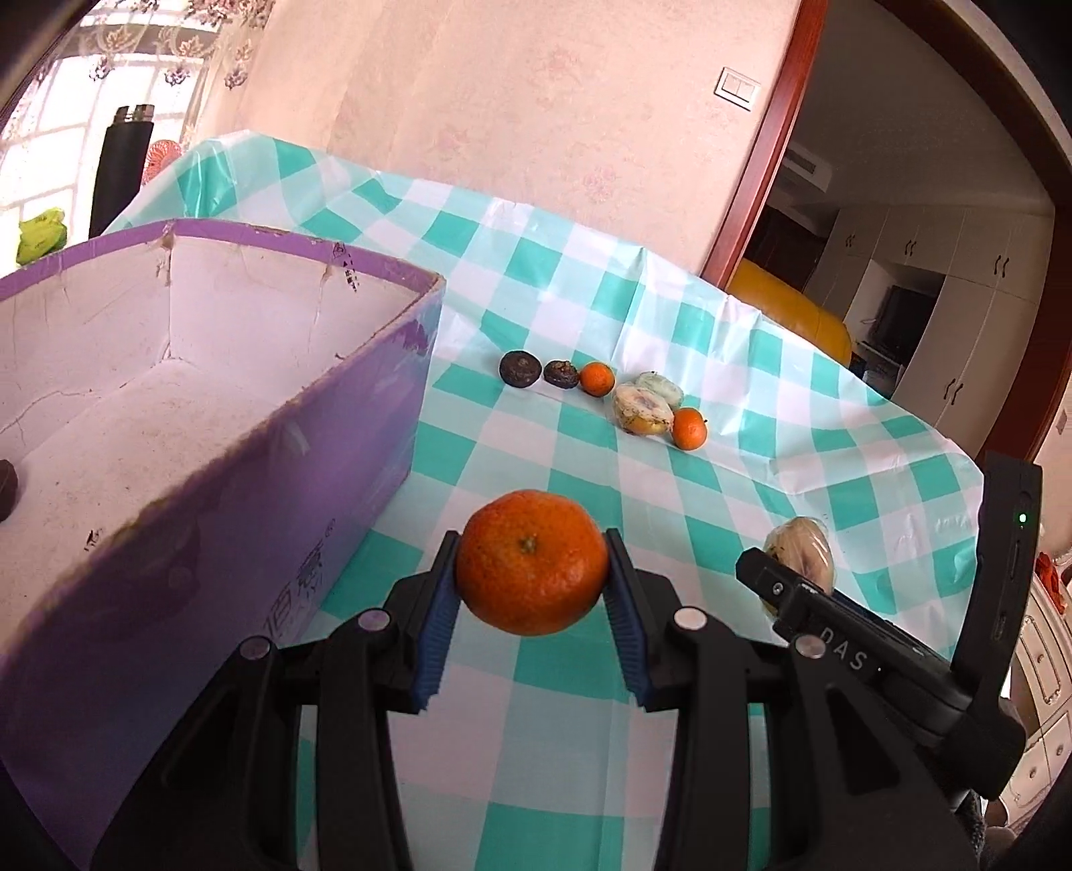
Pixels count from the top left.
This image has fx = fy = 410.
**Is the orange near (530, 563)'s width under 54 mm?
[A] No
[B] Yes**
B

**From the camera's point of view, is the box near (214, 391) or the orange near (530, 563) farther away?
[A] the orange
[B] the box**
B

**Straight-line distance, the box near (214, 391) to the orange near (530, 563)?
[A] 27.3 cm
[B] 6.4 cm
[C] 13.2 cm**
A

